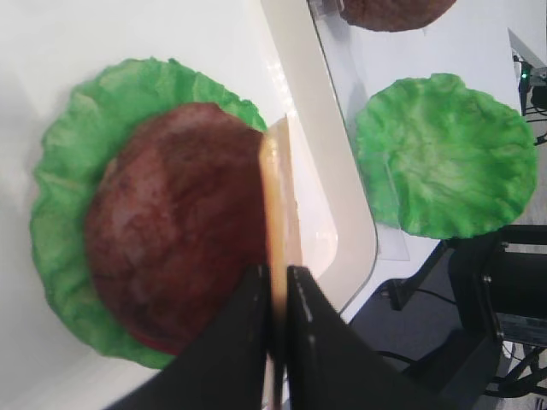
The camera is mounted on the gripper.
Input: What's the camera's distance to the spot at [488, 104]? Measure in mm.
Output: 244
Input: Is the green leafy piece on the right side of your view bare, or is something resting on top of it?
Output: The green leafy piece on the right is bare, with nothing resting on top of it.
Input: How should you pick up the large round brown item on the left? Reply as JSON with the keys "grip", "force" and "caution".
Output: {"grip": "pinch it by opposite sides of its edge", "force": "gentle", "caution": "avoid catching the ruffled green piece underneath it"}
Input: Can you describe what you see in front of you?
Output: I see a round brown patty on a ruffled green lettuce-like piece, on a pale surface with a raised rim. Another green piece is on the right, and part of another brown item shows at the top. A long, narrow beige and black part runs up the middle of the view, and there is dark clutter at the lower right.
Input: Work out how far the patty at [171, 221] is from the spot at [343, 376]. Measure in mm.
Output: 91
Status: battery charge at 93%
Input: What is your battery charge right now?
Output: My battery charge is at 93%.
